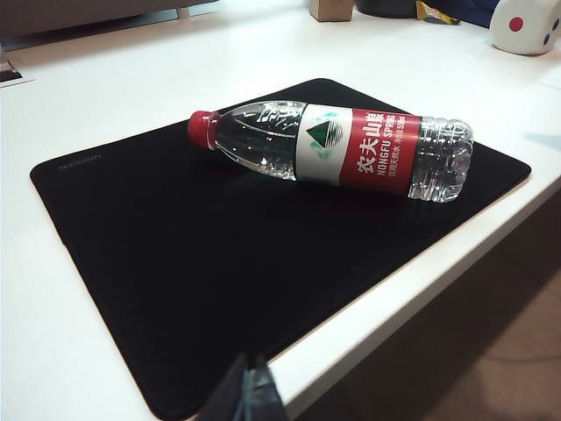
The point at (242, 234) and the white die located at (526, 24): which one is nearer to the camera?
the point at (242, 234)
Camera distance of the point at (93, 231) (mm)?
293 mm
Which has the larger distance to the camera, the point at (233, 166) or the bottle located at (342, 149)?
the point at (233, 166)
Compute the depth of the point at (374, 106) in camera coordinates. (Unit: mm)
460 mm
Judge whether the point at (217, 226) lies more than 490 mm away from the camera.
no
Kindly provide the distance between the point at (505, 193) and the point at (209, 195). (Unit: mm)
246 mm
